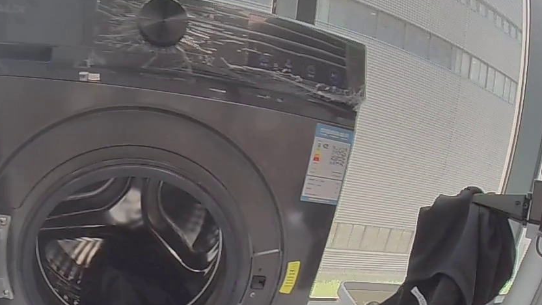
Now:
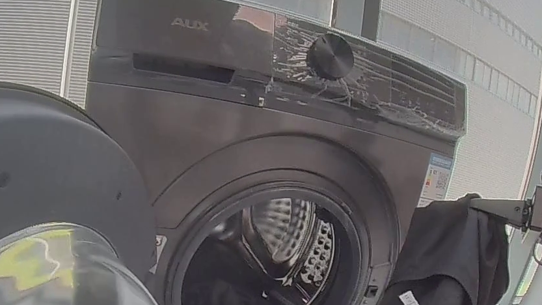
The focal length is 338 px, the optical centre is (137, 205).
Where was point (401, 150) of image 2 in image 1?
[276, 121]
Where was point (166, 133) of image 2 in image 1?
out of view
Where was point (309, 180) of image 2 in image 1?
[156, 157]
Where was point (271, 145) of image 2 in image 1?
[105, 121]
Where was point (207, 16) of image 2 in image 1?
out of view
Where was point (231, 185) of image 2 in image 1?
[68, 163]
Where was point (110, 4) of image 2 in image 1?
out of view
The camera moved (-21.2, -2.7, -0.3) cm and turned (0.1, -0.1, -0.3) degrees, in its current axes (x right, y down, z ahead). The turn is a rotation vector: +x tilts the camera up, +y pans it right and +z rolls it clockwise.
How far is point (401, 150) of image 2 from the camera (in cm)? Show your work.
Same point in image 1: (276, 121)
Lens distortion: too large to triangulate
Depth by eye ≈ 41.9 cm
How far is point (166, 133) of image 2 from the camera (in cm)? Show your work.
Same point in image 1: out of view, so can't triangulate
Depth by eye ≈ 40.5 cm
